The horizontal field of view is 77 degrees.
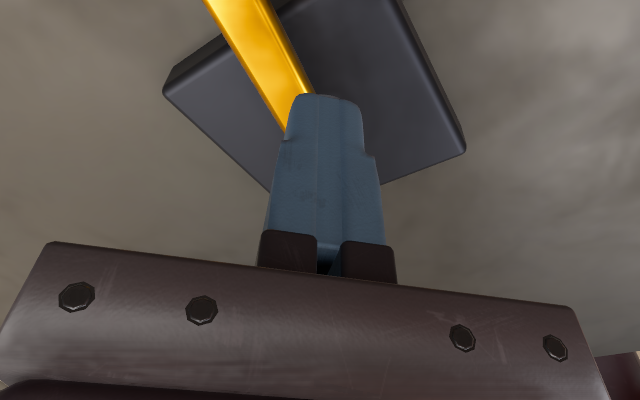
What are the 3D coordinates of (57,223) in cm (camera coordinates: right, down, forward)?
(-17.7, 1.6, 27.0)

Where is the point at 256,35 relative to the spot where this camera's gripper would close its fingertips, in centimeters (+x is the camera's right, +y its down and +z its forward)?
(-1.8, -3.3, -0.6)

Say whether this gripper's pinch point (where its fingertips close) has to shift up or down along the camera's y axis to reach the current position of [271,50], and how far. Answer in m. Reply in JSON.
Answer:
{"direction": "up", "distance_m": 0.029}

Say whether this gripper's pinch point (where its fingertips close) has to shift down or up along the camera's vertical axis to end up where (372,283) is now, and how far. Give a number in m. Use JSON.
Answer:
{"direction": "down", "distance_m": 0.033}

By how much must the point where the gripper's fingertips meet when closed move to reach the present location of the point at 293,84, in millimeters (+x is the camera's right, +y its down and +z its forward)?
(-8, -21, 7)

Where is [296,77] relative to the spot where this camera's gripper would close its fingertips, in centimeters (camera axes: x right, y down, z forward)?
(-0.6, -2.3, 0.5)

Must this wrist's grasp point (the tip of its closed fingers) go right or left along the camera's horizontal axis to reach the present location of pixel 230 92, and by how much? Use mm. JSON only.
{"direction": "left", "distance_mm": 35}

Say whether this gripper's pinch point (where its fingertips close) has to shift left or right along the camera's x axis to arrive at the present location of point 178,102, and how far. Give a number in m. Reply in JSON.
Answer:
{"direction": "left", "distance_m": 0.058}

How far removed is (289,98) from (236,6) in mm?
35

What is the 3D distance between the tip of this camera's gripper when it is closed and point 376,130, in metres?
0.06

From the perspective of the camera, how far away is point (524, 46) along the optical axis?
0.16m

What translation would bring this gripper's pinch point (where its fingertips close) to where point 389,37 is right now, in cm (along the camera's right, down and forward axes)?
(2.6, -4.0, 1.4)

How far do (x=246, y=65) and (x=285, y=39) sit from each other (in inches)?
0.62

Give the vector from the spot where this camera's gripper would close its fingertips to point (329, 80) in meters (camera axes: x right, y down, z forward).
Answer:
(0.005, -0.029, 0.028)

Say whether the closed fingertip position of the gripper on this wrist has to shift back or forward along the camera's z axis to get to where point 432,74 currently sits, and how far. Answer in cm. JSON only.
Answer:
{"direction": "forward", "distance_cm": 2.8}

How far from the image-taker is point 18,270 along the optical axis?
0.32m

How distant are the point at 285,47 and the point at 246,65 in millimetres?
15

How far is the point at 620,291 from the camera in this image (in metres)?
0.31

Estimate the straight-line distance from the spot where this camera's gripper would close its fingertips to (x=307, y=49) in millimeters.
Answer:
42

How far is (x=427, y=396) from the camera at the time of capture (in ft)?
0.20
